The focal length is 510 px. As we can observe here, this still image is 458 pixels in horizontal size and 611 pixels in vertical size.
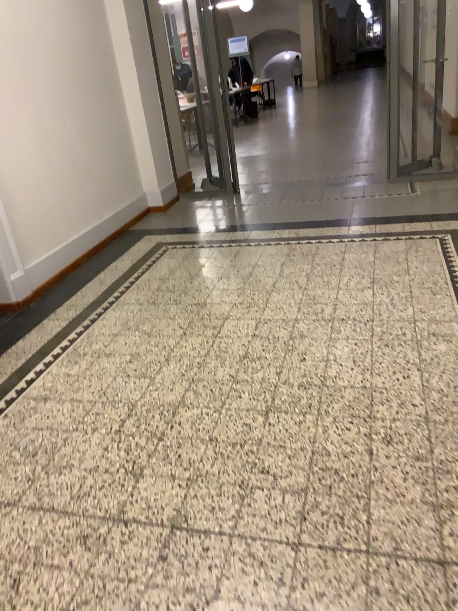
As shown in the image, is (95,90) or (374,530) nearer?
(374,530)

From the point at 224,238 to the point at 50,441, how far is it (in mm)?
2508

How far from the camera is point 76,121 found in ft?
13.6

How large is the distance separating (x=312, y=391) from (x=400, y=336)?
0.61 metres

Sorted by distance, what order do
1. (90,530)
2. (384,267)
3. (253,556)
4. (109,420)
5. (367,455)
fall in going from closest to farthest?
1. (253,556)
2. (90,530)
3. (367,455)
4. (109,420)
5. (384,267)

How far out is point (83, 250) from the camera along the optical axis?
4223 mm

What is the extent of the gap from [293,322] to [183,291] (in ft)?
2.89

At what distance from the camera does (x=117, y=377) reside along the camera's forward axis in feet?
8.15

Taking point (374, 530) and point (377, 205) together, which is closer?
point (374, 530)

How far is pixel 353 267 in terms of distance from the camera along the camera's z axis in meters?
3.34

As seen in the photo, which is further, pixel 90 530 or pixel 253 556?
pixel 90 530

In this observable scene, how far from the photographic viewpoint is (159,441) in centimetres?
200

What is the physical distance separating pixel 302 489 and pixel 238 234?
113 inches

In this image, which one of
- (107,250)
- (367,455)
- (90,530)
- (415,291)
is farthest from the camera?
(107,250)

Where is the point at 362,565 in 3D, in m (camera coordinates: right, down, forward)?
(0.37, 0.74, 1.41)

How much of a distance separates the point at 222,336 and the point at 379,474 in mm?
1213

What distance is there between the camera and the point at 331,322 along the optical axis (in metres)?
2.69

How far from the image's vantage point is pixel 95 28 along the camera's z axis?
4523mm

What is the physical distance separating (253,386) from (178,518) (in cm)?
75

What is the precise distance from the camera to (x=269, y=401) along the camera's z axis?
2154 mm

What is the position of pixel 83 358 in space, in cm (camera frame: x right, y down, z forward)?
(-77, 31, 269)

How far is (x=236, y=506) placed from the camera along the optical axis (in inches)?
65.4

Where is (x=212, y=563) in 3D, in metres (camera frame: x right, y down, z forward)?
(-0.05, 0.77, 1.48)
